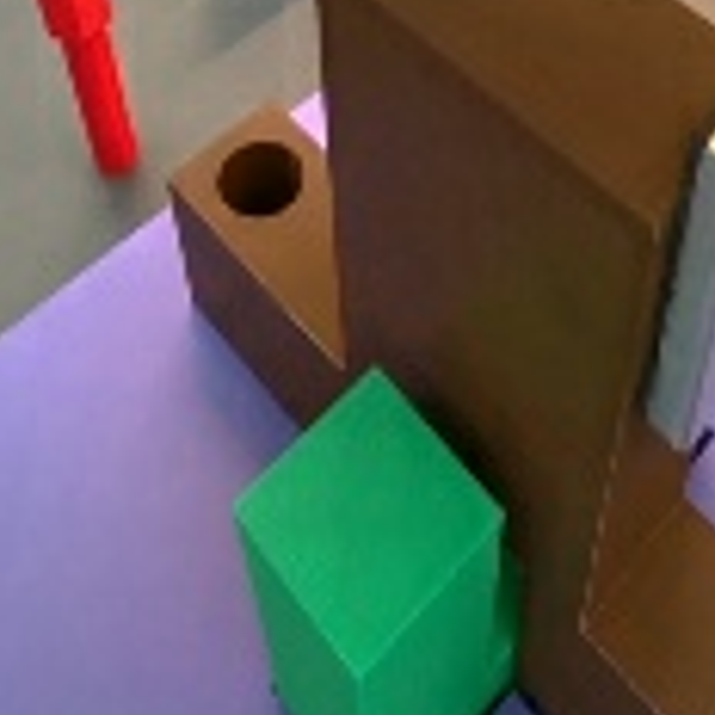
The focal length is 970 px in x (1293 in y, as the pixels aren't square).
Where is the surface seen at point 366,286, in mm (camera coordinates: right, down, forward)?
(2, -10, 178)

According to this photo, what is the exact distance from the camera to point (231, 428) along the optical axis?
0.224 meters

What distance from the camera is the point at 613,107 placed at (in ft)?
0.410

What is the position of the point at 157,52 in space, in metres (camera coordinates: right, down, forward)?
(-0.074, -0.085, 0.373)

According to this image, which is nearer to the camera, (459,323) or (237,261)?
(459,323)

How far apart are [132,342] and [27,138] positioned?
14.3 cm

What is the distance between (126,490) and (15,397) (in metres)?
0.034

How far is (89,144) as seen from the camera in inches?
13.32

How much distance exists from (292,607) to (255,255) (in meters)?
0.087

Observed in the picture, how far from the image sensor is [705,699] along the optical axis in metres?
0.162

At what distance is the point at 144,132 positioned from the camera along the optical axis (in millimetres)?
353

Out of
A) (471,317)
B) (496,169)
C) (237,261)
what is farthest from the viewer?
(237,261)

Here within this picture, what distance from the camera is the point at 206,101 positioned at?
35.9 centimetres

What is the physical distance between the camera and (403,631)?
141 mm

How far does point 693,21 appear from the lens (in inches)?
5.28

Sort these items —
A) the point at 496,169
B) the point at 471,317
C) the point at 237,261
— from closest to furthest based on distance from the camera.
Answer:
1. the point at 496,169
2. the point at 471,317
3. the point at 237,261

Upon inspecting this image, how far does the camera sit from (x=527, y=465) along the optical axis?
0.522ft

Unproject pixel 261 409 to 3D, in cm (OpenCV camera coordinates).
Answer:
(-2.1, 0.9, 22.6)

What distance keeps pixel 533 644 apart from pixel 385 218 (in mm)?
70

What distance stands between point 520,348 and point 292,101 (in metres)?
0.227

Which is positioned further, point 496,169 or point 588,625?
point 588,625

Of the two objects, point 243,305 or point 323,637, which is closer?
point 323,637

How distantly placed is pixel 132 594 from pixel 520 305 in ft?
0.344
